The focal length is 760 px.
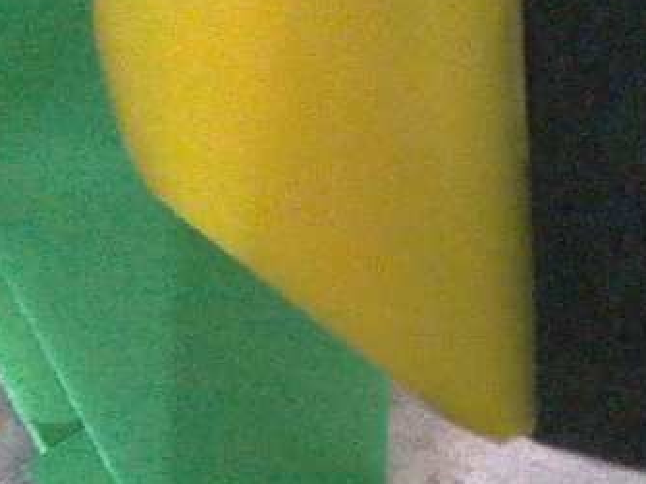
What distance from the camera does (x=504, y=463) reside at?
10.4 centimetres

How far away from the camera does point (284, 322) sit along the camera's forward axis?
0.255 feet

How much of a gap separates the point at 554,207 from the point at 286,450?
0.171ft

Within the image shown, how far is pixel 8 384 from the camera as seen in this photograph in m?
0.066

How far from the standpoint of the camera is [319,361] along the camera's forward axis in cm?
8.1

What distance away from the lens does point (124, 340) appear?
6.9 cm

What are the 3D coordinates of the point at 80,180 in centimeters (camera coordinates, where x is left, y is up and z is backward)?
(2.0, 0.5, -6.6)

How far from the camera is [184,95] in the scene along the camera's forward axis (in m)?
0.051

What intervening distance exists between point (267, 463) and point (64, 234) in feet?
0.102

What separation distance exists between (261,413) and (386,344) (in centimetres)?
3.9

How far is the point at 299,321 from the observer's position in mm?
79

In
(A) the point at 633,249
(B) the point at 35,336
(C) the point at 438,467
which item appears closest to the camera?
(A) the point at 633,249

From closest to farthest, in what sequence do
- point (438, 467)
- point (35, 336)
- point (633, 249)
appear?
1. point (633, 249)
2. point (35, 336)
3. point (438, 467)

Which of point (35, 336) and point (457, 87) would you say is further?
point (35, 336)

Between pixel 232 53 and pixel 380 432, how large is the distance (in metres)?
0.054

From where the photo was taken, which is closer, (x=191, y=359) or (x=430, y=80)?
(x=430, y=80)

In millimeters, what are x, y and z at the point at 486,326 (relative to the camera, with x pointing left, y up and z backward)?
(-8, -4, -38)

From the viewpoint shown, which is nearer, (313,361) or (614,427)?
(614,427)

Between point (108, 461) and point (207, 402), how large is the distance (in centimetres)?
1.0

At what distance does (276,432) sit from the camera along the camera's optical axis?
0.079m

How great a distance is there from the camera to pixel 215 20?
0.045m

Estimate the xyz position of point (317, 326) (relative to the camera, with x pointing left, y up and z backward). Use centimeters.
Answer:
(0.0, -0.9, -8.0)
